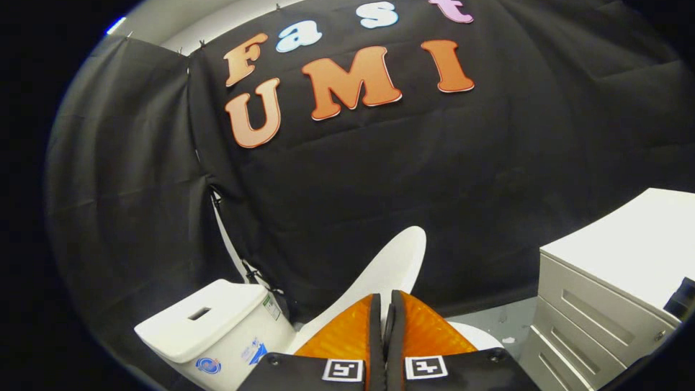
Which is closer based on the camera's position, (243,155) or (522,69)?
(522,69)

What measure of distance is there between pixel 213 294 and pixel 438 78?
1.218 m

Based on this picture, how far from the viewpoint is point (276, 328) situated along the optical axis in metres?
0.487

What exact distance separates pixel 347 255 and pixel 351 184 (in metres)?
0.419

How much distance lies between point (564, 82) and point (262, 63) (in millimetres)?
1612

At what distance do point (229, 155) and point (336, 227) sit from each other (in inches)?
31.16

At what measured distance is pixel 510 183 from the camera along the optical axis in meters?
0.881

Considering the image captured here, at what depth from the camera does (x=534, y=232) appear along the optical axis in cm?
89.0

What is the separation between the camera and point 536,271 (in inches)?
36.19

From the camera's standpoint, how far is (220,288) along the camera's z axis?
0.539 metres

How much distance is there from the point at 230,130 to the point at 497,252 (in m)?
1.626

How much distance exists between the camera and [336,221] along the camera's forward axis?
1126mm

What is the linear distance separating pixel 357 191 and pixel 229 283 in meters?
0.689

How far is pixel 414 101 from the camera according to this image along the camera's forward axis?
91.1cm

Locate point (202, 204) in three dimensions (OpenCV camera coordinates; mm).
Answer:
(-783, 47, 1098)

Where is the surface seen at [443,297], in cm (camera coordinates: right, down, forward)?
(51.1, 65.6, 111.6)

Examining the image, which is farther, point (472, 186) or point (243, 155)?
point (243, 155)

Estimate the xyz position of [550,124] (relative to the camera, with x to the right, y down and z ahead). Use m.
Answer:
(0.939, -0.407, 0.761)

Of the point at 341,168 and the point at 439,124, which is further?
the point at 341,168

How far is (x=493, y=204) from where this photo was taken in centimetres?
92.2

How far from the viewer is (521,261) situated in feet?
3.075
